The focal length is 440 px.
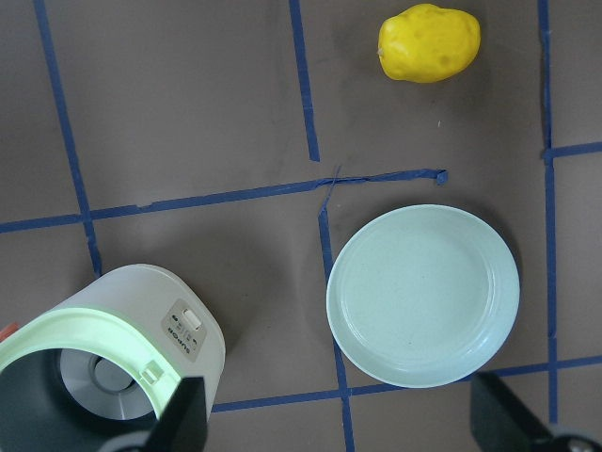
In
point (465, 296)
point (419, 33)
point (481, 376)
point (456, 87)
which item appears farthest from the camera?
point (465, 296)

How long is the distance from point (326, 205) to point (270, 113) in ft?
0.35

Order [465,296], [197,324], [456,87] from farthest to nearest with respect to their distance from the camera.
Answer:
[465,296], [456,87], [197,324]

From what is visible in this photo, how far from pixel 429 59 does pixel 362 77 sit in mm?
71

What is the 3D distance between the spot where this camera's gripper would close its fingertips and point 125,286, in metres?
0.26

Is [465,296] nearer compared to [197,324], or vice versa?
[197,324]

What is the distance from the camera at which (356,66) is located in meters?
0.42

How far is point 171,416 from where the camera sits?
119 millimetres

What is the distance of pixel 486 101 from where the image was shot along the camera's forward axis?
0.42 meters

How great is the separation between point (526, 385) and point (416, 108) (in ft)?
1.07

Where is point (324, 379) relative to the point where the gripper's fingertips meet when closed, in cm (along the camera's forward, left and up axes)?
(32.2, -1.1, -11.2)

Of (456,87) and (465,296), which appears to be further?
(465,296)

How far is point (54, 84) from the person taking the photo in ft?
1.38

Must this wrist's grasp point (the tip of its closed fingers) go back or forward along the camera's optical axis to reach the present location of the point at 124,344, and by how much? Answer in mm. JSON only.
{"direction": "forward", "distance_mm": 139}

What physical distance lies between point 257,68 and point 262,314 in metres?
0.25

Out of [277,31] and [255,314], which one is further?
[255,314]

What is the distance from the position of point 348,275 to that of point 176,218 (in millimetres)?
184

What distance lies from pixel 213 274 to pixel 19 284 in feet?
0.67

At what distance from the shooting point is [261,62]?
0.42 metres

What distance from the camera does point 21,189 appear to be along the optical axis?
0.44 m

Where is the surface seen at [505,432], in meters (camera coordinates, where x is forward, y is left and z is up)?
(0.121, -0.056, -0.057)

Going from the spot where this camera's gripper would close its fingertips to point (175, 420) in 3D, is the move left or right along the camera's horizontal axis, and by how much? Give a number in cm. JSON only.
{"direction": "left", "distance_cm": 4.6}

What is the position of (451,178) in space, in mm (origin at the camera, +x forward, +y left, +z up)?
(439, -148, 48)

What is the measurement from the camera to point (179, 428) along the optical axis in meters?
0.12

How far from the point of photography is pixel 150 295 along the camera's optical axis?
366 mm

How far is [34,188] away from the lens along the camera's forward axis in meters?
0.44

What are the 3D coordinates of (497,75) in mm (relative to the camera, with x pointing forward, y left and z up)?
(419, -186, 144)
